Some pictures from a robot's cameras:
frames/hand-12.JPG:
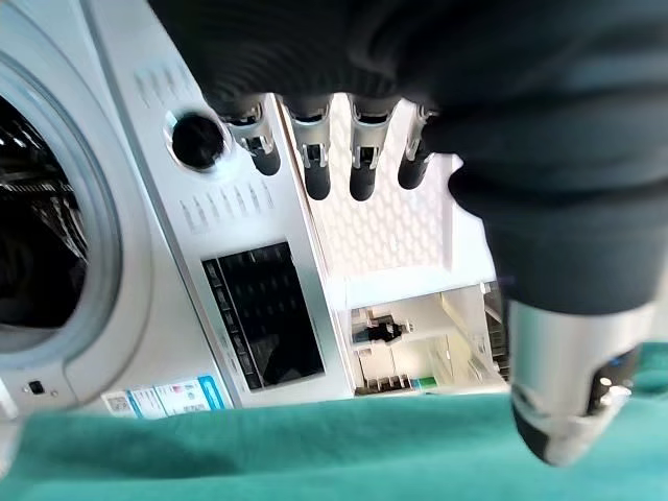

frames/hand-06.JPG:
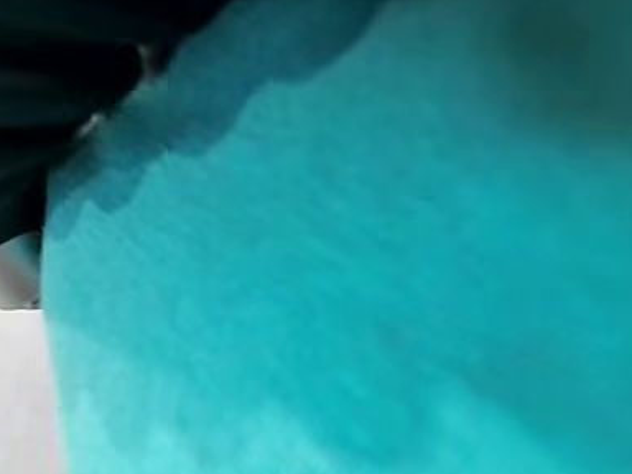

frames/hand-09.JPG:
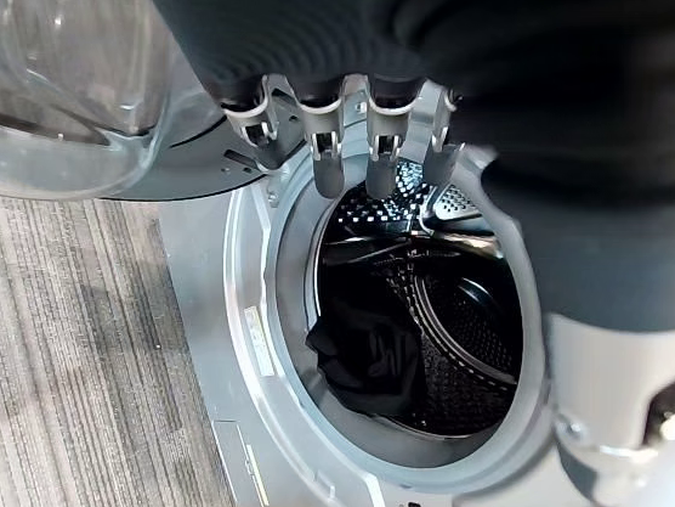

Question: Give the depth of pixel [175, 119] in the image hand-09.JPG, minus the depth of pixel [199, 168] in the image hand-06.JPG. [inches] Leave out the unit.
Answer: 8.4

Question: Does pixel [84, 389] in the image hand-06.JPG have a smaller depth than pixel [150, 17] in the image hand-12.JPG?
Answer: yes

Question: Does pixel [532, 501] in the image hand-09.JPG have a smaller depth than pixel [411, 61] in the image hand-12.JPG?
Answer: no

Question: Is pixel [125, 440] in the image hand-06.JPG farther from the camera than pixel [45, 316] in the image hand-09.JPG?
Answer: no

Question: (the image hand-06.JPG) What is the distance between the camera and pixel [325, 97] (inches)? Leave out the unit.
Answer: 2.7

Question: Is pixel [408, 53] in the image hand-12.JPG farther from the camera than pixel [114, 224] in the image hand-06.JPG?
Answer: no

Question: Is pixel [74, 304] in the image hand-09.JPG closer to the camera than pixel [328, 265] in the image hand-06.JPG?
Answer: no

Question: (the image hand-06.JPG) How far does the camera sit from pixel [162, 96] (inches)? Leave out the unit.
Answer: 2.9

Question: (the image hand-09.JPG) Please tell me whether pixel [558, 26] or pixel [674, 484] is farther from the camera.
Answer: pixel [674, 484]

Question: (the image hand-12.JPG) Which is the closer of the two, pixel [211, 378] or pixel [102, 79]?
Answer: pixel [102, 79]

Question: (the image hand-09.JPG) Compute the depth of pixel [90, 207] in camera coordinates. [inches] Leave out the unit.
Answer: 22.4

